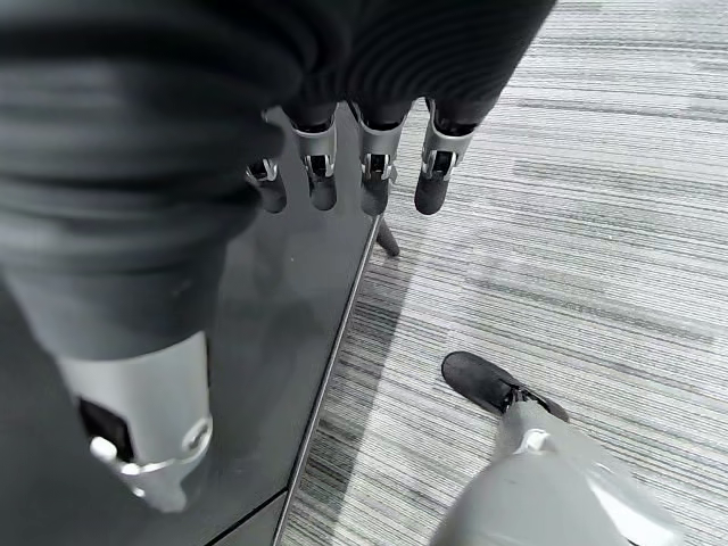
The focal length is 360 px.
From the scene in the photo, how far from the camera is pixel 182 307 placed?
0.07 meters

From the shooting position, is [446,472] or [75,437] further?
[446,472]

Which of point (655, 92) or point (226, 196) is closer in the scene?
point (226, 196)

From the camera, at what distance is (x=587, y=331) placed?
1.729ft

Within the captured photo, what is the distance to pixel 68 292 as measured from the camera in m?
0.06

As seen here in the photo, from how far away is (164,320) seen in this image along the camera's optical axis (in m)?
0.07

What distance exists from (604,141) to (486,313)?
1.073ft

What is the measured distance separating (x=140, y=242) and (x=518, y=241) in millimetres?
611

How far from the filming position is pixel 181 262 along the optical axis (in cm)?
6.7

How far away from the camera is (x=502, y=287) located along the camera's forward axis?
57.7 cm

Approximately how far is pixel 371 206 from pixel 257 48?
4.99 inches

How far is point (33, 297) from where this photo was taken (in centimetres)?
6.4

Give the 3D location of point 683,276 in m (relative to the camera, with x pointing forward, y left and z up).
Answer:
(0.501, -0.467, 0.019)

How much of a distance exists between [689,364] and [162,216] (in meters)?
0.65

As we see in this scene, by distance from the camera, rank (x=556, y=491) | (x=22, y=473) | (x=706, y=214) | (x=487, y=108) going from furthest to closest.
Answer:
(x=706, y=214) → (x=556, y=491) → (x=22, y=473) → (x=487, y=108)

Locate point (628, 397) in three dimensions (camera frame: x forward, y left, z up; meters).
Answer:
(0.497, -0.386, -0.147)

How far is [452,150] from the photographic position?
0.13 meters

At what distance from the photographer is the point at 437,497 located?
55.1cm

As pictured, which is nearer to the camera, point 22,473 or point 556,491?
point 22,473

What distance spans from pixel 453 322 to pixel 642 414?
0.27 metres

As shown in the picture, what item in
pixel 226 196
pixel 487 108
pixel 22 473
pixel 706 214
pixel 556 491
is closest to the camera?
pixel 226 196

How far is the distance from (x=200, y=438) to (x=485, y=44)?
0.11 m

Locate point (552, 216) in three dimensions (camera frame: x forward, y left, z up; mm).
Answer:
(574, -325, 117)
